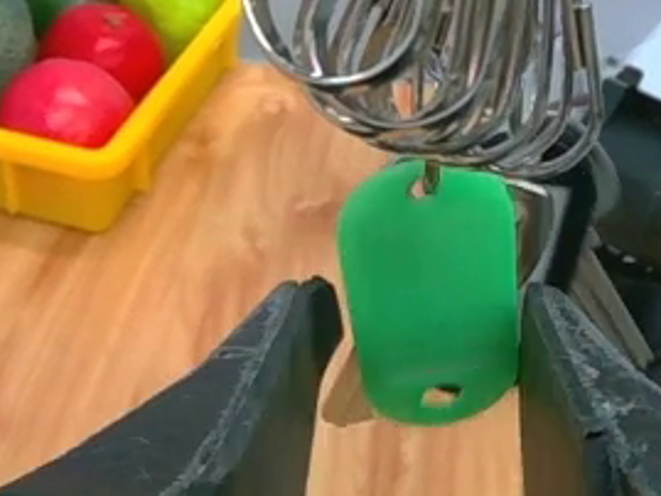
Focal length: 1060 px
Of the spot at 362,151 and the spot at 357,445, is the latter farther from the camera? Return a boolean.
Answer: False
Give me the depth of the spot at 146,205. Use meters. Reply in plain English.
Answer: Maybe 0.634 meters.
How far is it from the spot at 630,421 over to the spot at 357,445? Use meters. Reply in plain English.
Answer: Approximately 0.423 meters.
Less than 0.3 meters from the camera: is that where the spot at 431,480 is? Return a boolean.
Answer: False
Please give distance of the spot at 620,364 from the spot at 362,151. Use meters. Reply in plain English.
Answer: I'd say 0.589 meters.
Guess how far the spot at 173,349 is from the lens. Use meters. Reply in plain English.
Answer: Approximately 0.549 meters.
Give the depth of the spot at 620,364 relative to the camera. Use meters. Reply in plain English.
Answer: It's 0.111 meters away.
